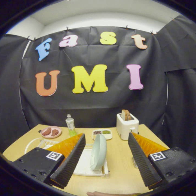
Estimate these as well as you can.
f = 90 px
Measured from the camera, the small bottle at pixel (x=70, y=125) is 0.614 m away.
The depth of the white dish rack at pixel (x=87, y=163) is 0.325 m.
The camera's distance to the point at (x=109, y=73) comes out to 0.862 m.
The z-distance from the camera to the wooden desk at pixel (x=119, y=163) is 0.316 m.
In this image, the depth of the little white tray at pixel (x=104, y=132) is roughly 0.669 m.
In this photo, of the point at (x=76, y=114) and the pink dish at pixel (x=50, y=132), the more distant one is the point at (x=76, y=114).
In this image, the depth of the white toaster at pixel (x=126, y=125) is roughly 0.527 m.
